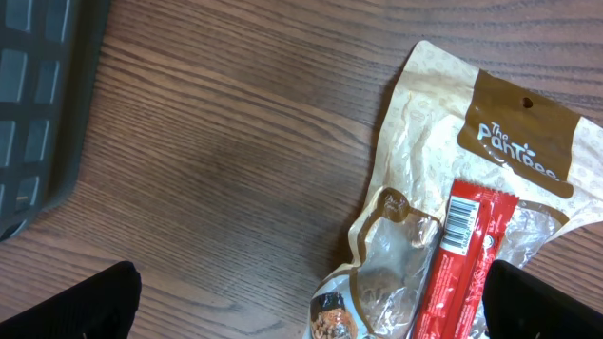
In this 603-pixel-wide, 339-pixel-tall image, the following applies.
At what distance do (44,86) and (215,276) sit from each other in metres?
0.17

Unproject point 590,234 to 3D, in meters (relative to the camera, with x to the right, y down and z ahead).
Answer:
(0.197, 0.044, 0.207)

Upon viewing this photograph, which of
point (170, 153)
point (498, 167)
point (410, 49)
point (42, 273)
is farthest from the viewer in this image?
point (42, 273)

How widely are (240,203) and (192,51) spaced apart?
0.12 meters

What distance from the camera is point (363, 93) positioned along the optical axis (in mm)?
211

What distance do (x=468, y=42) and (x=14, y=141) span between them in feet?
0.91

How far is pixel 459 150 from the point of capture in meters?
0.18

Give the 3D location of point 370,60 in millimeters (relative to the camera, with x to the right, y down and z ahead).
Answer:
(47, -74, 208)

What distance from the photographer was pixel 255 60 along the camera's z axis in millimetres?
217

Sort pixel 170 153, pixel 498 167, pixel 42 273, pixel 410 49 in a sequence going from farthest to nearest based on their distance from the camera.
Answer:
1. pixel 42 273
2. pixel 170 153
3. pixel 410 49
4. pixel 498 167

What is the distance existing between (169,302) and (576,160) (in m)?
0.31

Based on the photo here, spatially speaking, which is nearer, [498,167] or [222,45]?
[498,167]

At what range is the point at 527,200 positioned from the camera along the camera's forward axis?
17.9 centimetres

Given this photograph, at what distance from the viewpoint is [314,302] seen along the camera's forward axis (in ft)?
0.67

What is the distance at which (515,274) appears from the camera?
78mm

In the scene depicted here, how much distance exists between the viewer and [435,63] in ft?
0.66

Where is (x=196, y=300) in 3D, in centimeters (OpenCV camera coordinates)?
(-8.4, 10.5, 24.7)

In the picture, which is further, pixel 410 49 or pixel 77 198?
pixel 77 198

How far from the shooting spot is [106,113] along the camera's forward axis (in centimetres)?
23.4

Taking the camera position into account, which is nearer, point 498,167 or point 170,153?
point 498,167

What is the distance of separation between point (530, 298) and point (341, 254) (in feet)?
0.53

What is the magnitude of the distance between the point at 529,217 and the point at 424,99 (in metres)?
0.09

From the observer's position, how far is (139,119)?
0.761ft
